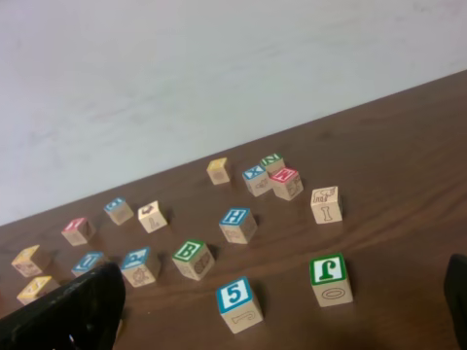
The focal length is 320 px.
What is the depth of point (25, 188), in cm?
62.8
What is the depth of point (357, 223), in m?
0.350
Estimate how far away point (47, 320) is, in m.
0.064
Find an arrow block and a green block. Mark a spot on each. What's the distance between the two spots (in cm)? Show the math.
Arrow block: pixel (152, 220), depth ≈ 45.0 cm
Green block: pixel (327, 266), depth ≈ 27.3 cm
Gap across the image ≈ 22.3 cm
Depth gap = 45.0 − 27.3 = 17.7 cm
Total distance = √(gap across the image² + depth gap²) = √(22.3² + 17.7²) = 28.5 cm
